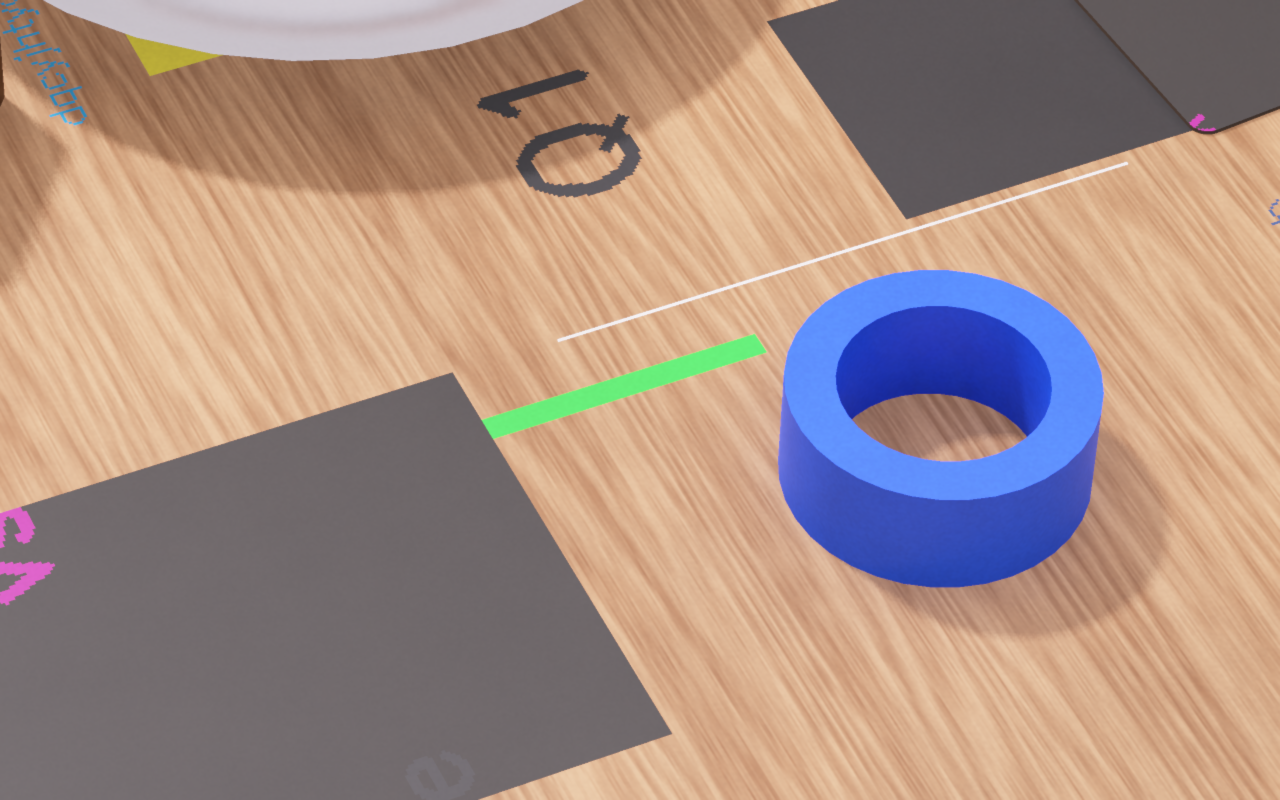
Q: What distance separates pixel (545, 166) from the camera? Reply in plain English.
A: Approximately 86.2 cm.
Q: Pixel (956, 490) is how far from the camera? Reply in plain English.
A: Looks like 79.0 cm.
Q: Estimate the distance from the camera to pixel (24, 330). Reply in plain English.
A: Close to 83.4 cm.
Q: What distance is there between pixel (209, 270) and pixel (883, 575)? Reply in plain English.
A: Straight line: 12.0 cm.
